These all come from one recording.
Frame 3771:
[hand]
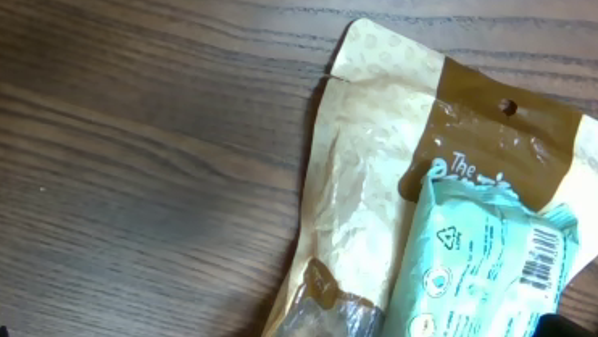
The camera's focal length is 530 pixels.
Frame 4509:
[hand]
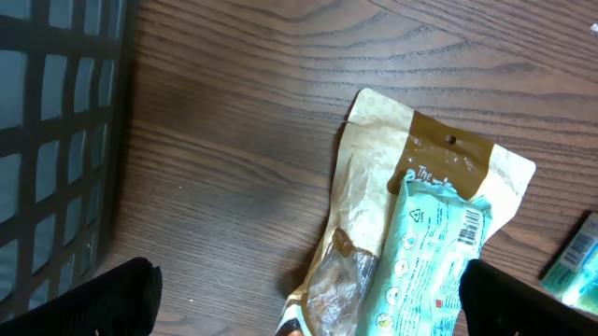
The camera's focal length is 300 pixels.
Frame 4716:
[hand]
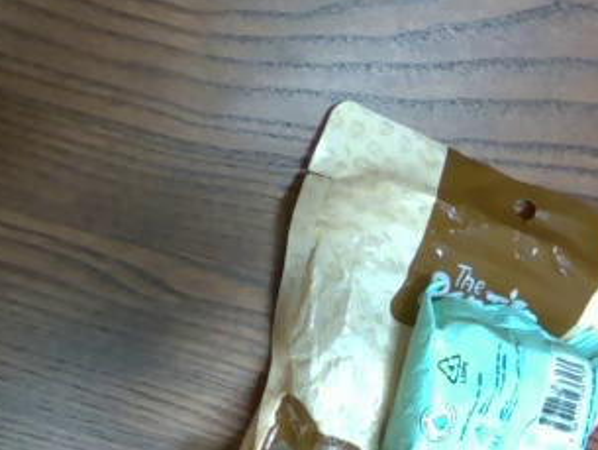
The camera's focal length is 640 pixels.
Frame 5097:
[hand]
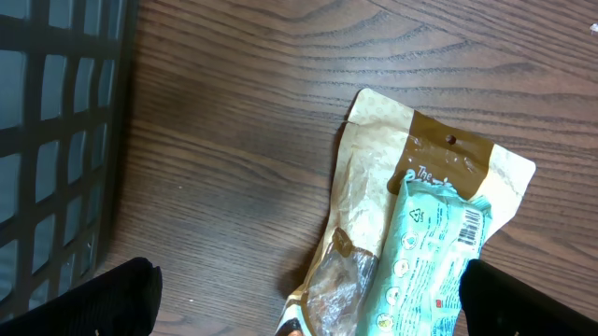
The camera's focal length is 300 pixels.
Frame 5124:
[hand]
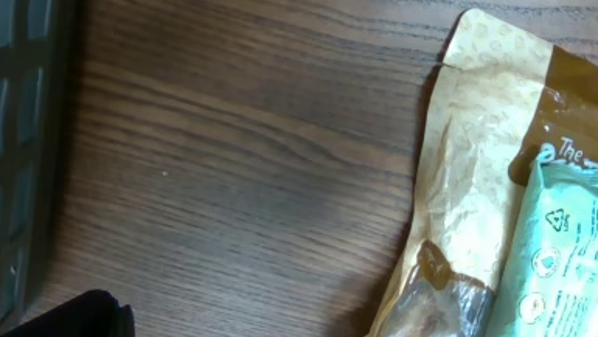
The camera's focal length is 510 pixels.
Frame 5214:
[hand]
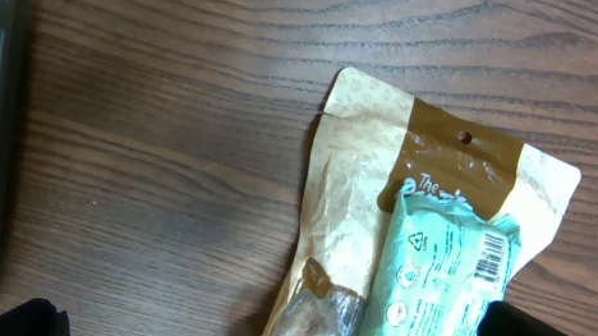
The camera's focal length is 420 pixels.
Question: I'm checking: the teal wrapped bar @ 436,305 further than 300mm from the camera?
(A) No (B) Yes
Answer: (A)

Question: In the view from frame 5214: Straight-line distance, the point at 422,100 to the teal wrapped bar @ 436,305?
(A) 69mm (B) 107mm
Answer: (B)

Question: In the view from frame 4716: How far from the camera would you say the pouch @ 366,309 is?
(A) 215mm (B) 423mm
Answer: (A)

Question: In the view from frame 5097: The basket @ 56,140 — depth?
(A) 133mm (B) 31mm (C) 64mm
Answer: (A)

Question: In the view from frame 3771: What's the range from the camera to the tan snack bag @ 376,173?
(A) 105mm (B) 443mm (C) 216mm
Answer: (C)

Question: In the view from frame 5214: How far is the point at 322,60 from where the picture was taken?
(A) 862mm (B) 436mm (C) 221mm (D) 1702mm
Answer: (C)

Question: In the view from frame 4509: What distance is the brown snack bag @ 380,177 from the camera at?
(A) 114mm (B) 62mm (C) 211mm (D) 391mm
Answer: (C)

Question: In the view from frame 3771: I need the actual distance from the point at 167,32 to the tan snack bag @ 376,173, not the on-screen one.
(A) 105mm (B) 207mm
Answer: (A)

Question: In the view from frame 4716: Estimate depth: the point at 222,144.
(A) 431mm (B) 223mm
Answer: (B)

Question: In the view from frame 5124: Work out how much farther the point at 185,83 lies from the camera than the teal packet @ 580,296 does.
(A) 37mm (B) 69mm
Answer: (A)

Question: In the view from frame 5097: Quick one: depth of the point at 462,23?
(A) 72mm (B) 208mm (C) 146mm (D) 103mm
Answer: (B)

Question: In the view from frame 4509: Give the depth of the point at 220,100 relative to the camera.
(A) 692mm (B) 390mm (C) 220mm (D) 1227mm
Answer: (C)

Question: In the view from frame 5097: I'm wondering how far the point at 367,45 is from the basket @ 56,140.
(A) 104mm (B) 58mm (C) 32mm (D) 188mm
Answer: (D)

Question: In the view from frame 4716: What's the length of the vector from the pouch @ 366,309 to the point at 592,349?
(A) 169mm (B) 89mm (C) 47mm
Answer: (B)

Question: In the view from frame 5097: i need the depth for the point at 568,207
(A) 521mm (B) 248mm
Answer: (B)

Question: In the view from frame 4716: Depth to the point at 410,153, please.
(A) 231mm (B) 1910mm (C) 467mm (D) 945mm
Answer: (A)

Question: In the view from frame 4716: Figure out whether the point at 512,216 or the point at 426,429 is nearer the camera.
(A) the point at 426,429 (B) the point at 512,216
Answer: (A)

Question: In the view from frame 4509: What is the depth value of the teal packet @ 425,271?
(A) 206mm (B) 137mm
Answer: (A)

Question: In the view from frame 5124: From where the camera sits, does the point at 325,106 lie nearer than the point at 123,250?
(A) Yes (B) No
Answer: (A)

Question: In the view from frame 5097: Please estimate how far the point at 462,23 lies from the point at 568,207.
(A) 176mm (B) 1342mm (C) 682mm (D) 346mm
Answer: (A)

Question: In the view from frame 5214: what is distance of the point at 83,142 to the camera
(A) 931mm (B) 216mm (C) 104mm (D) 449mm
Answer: (B)

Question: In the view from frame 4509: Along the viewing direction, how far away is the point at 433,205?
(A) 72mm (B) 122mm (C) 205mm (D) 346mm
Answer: (C)

